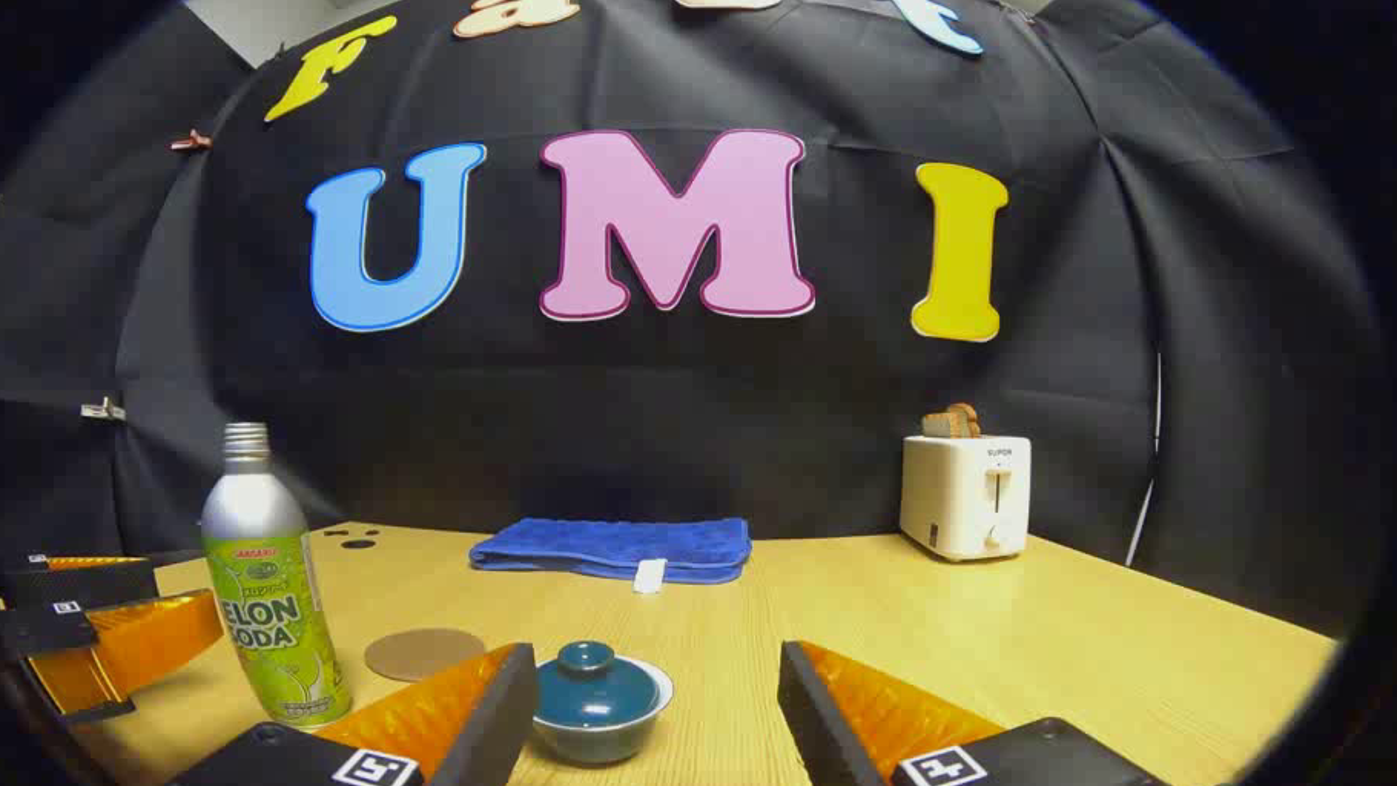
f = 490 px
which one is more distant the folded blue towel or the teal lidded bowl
the folded blue towel
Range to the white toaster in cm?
about 49.1 centimetres
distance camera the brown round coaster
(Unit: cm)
about 31.5 centimetres
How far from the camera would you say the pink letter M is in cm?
about 60.1 centimetres
